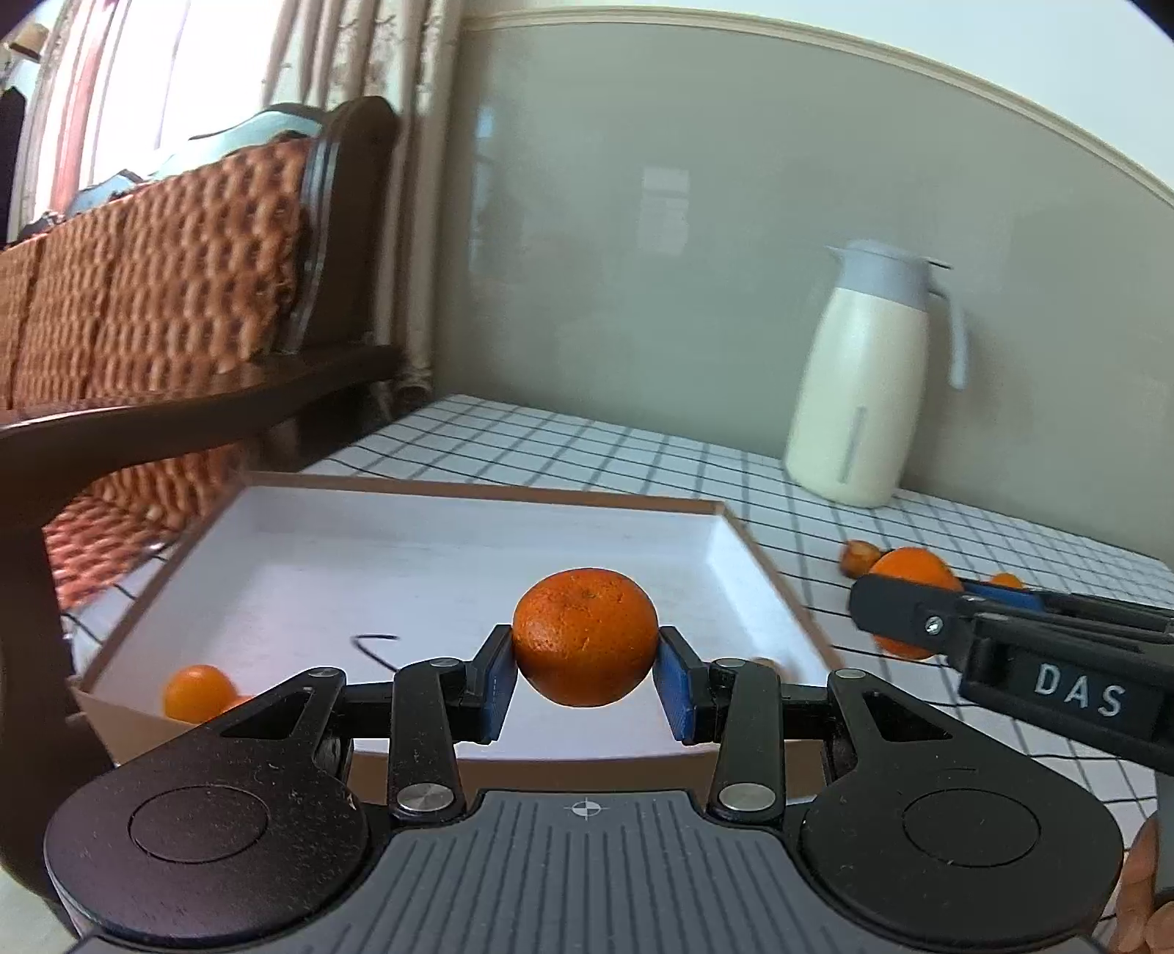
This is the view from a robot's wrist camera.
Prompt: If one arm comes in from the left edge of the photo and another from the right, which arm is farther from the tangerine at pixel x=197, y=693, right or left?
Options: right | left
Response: right

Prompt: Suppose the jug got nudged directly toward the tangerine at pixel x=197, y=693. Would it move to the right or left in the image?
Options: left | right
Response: left

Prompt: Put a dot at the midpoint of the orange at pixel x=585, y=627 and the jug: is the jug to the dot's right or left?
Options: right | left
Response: right

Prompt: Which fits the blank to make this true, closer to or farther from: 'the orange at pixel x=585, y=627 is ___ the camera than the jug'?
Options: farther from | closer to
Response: closer to

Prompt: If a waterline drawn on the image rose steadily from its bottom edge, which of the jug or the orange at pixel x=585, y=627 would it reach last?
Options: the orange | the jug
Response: the jug

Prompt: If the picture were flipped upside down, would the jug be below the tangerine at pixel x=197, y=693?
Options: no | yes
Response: yes

